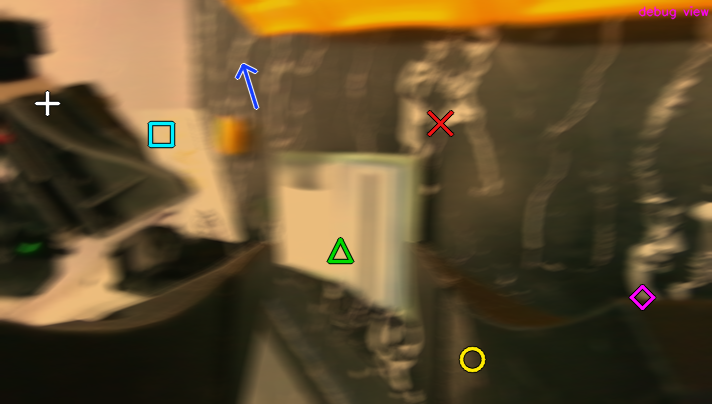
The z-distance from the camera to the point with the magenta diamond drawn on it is 13.3 centimeters.
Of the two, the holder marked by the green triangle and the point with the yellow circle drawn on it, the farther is the holder marked by the green triangle.
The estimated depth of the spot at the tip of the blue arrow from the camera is 44.0 centimeters.
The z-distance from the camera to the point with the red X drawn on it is 20.2 centimeters.
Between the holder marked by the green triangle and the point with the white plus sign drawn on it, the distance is 21.6 centimeters.
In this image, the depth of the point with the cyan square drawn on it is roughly 21.3 centimeters.
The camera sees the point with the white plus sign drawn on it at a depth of 23.1 centimeters.
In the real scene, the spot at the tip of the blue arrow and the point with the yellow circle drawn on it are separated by 45.3 centimeters, point to point.
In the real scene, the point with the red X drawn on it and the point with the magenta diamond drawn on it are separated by 12.1 centimeters, point to point.
